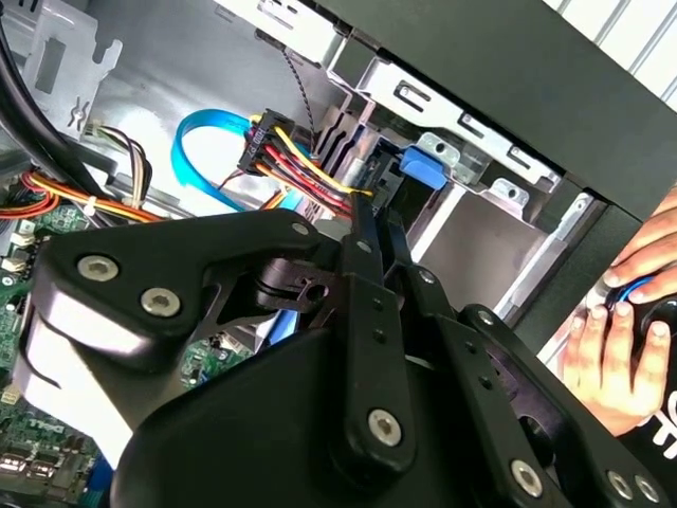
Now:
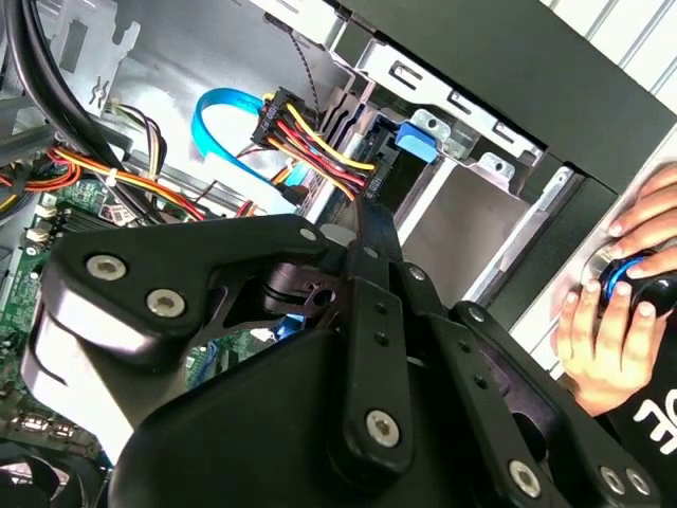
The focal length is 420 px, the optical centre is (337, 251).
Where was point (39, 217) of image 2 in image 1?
[16, 245]
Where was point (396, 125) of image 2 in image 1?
[399, 149]
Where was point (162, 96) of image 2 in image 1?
[149, 116]
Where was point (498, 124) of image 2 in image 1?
[513, 148]
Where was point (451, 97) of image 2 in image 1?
[461, 120]
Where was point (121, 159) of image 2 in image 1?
[103, 183]
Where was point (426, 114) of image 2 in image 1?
[434, 138]
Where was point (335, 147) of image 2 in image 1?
[332, 173]
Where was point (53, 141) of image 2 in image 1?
[29, 165]
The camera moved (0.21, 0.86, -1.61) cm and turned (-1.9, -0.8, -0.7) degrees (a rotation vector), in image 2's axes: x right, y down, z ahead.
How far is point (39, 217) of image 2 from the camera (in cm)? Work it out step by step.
Match in image 1: (16, 245)
Lens distortion: small
Without the rotation = (16, 245) rotated by (1.9, 0.8, 0.7) degrees = (25, 227)
Parallax in x = 25 - 39 = -14 px
Pixels from centre = 25 - 337 = -312 px
Depth = (focal length * move right - pixels from centre * move ahead) / parallax = (420 * 0.21 - (-312) * (-1.61)) / (-14) = (88.2 - 502.32) / (-14) = -414.12 / (-14) = 29.6 cm
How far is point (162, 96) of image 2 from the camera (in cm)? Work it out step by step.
Match in image 1: (149, 116)
Lens distortion: small
Without the rotation = (149, 116) rotated by (1.9, 0.8, 0.7) degrees = (156, 99)
Parallax in x = 156 - 162 = -6 px, too small to triangulate
Depth by eye ≈ 29.0 cm
